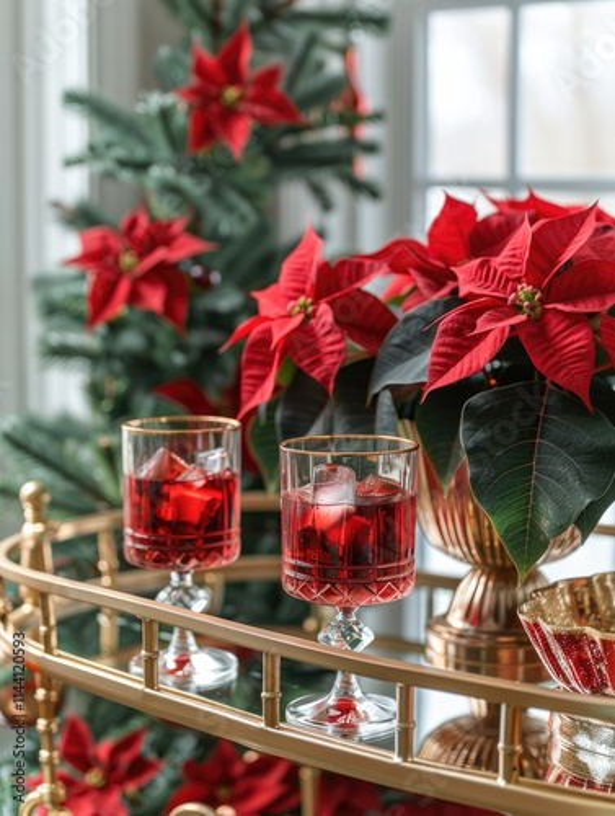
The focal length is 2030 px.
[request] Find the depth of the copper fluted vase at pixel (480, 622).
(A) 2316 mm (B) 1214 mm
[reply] (B)
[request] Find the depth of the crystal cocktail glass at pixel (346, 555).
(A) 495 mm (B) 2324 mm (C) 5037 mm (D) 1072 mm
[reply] (D)
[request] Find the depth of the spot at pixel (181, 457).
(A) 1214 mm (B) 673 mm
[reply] (A)
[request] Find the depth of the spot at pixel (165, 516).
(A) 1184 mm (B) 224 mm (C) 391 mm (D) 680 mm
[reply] (A)
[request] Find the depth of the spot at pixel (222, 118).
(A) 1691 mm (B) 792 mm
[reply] (A)
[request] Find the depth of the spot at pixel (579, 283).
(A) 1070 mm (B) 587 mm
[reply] (A)
